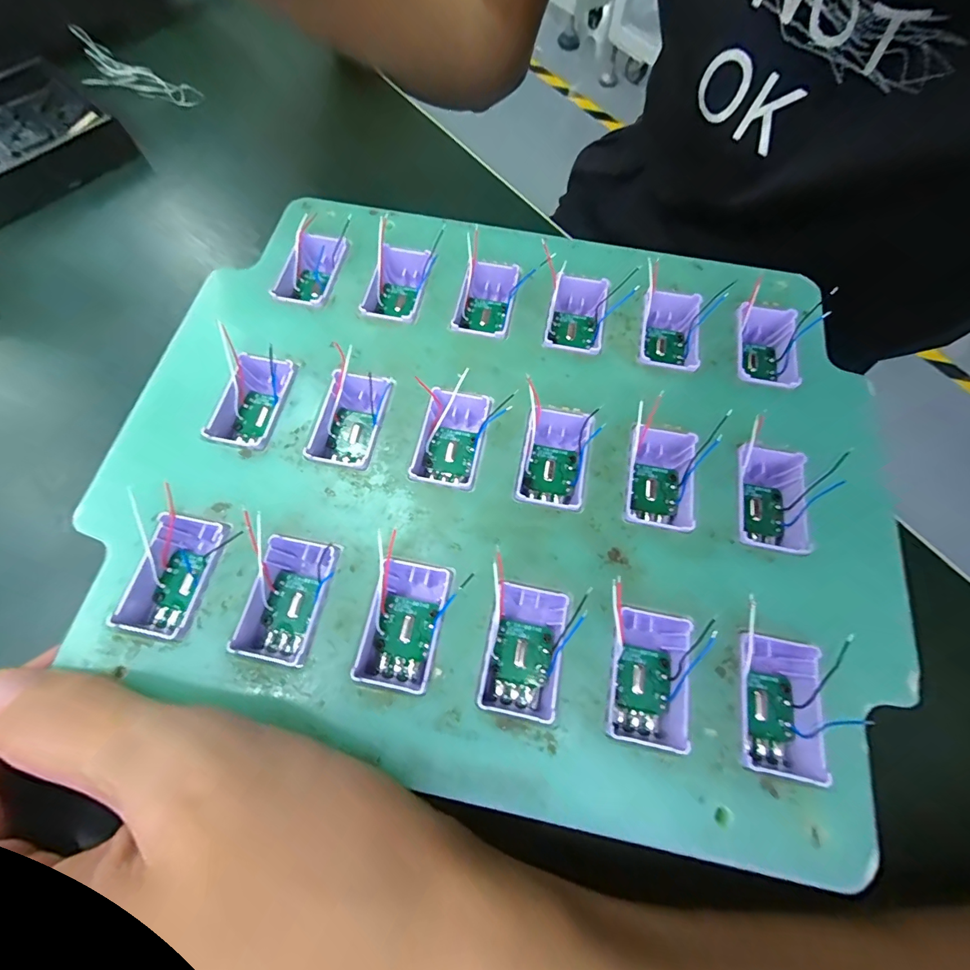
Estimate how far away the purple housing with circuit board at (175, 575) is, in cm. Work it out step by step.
Endpoints: (195, 519), (143, 635)
Actual span ≈ 3.5 cm
Apparent span = √((195 − 143)² + (635 − 519)²) = 127 px
Focal length ≈ 420 px
Distance = focal length × actual span ÷ apparent span = 420 × 3.5 ÷ 127 = 11.6 cm
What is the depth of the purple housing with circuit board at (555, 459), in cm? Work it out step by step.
Endpoints: (561, 411), (547, 505)
Actual span ≈ 3.0 cm
Apparent span = √((561 − 547)² + (505 − 411)²) = 95 px
Distance = focal length × actual span ÷ apparent span = 420 × 3.0 ÷ 95 = 13.3 cm
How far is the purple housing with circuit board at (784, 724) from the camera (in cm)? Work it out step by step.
Endpoints: (780, 639), (787, 778)
Actual span ≈ 3.5 cm
Apparent span = √((787 − 780)² + (778 − 639)²) = 139 px
Distance = focal length × actual span ÷ apparent span = 420 × 3.5 ÷ 139 = 10.6 cm
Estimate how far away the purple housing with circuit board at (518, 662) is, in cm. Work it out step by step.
Endpoints: (538, 588), (514, 716)
Actual span ≈ 3.4 cm
Apparent span = √((538 − 514)² + (716 − 588)²) = 130 px
Distance = focal length × actual span ÷ apparent span = 420 × 3.4 ÷ 130 = 11.0 cm
